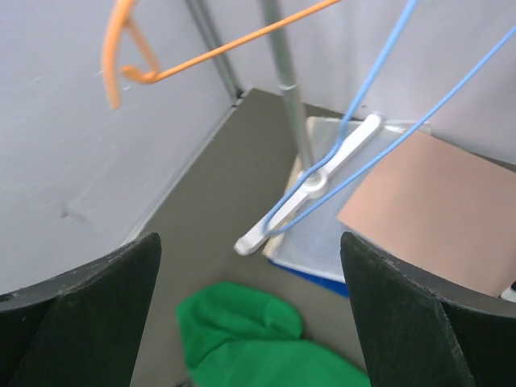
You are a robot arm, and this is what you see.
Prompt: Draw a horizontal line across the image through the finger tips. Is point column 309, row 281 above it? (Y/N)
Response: N

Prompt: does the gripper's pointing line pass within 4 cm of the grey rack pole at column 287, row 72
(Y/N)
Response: N

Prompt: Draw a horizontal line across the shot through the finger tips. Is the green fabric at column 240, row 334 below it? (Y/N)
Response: Y

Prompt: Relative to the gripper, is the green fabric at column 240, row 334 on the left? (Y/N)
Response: Y

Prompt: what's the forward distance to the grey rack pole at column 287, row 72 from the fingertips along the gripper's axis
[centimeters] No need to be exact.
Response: 27

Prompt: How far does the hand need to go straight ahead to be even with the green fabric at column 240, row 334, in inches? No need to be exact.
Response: 3

